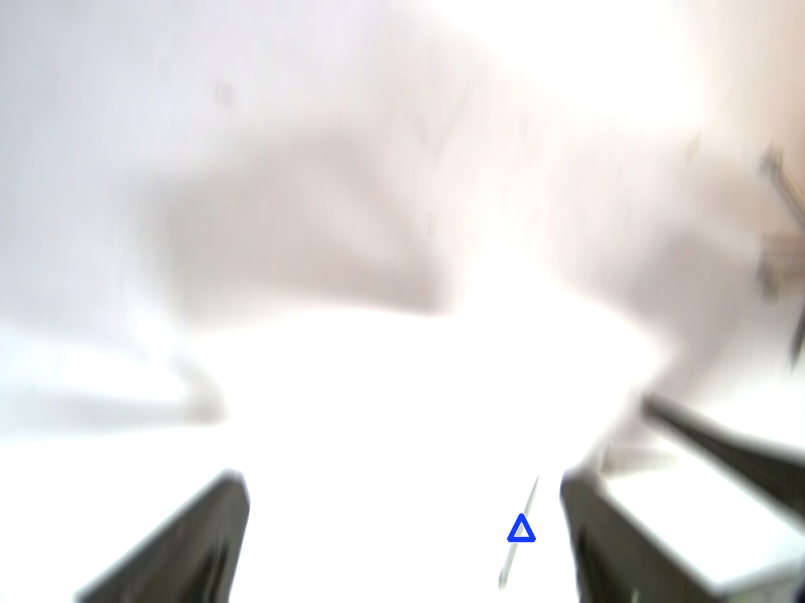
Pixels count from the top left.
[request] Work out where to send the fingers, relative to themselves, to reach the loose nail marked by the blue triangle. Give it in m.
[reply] 0.06 to the right, 0.10 down, 0.05 forward
